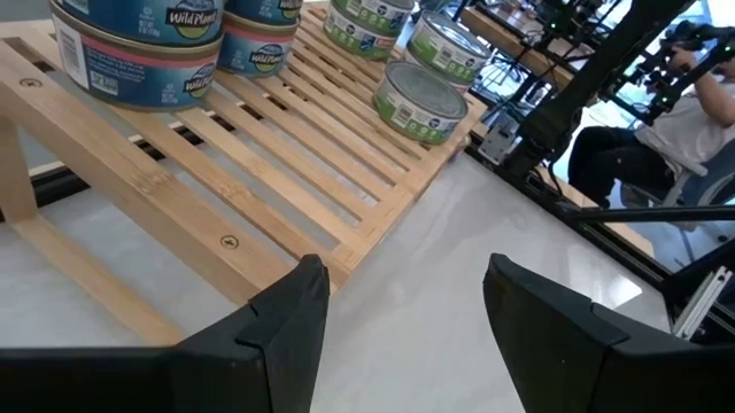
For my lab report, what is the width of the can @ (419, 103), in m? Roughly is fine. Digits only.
0.08

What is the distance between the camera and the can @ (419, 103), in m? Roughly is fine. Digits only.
0.31

